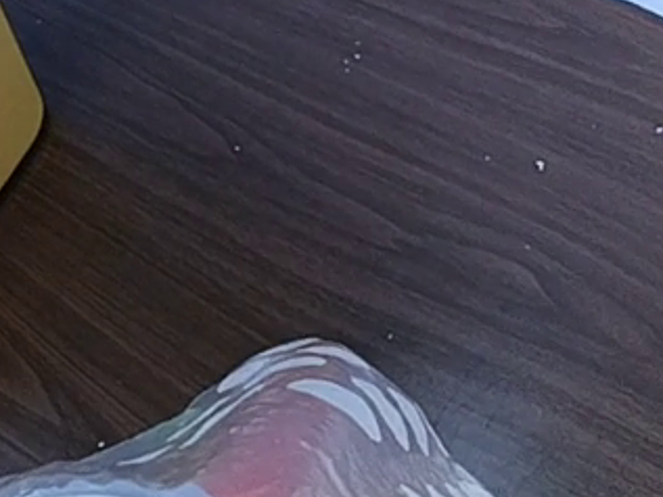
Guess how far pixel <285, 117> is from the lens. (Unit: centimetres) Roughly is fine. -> 43 cm
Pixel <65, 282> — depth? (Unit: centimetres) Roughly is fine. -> 39 cm
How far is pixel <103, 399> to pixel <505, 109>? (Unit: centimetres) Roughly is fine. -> 29 cm
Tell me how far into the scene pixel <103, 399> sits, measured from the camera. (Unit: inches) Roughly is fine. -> 14 in
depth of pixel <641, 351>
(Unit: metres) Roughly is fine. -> 0.35 m
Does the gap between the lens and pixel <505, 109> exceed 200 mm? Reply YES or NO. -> YES
